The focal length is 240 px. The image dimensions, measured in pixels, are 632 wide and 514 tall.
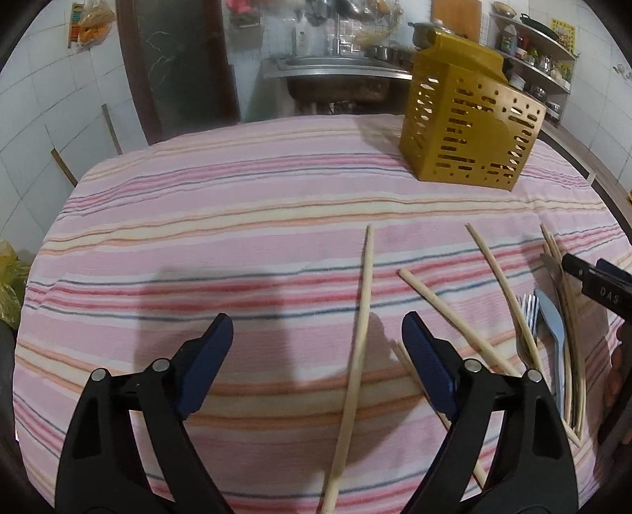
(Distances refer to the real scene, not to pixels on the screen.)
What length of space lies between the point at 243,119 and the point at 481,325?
1535mm

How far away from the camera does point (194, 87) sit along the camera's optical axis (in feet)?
3.463

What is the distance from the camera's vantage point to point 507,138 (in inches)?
7.09

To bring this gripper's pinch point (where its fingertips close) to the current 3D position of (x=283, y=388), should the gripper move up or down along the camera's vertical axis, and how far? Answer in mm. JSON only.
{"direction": "down", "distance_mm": 37}

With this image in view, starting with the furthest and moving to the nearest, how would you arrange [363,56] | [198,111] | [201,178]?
[198,111]
[363,56]
[201,178]

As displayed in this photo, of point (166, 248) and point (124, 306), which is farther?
point (166, 248)

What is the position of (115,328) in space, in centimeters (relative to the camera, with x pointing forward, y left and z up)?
(12.3, 14.2, -5.4)

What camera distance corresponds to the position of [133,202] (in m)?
0.206

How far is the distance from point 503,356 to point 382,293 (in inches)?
3.92

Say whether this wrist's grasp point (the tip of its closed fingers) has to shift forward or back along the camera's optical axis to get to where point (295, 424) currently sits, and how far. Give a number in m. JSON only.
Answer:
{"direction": "back", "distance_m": 0.029}

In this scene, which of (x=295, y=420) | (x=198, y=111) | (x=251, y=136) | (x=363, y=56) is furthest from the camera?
(x=198, y=111)

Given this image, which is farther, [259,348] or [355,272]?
[355,272]

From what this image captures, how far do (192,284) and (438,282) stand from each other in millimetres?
169

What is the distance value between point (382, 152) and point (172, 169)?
0.246 meters

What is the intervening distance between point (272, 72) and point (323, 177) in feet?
2.357

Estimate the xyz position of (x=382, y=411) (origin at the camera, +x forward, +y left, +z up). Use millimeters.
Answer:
(105, -35, -84)

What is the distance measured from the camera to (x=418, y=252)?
16.9 cm

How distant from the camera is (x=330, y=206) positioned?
0.197 meters

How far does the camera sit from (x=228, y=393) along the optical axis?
0.109 m

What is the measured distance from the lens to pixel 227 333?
102 mm

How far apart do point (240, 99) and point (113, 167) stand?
1198 millimetres

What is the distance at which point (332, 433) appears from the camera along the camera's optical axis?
0.322 ft

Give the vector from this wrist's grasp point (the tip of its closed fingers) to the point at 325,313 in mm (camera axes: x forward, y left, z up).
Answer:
(11, -6, -2)

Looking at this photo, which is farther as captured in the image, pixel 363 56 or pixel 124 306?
pixel 363 56

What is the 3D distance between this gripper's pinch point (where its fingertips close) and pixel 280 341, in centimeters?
2.5

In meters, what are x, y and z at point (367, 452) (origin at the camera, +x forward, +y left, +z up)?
(0.090, -0.026, -0.102)

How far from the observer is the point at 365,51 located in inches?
39.71
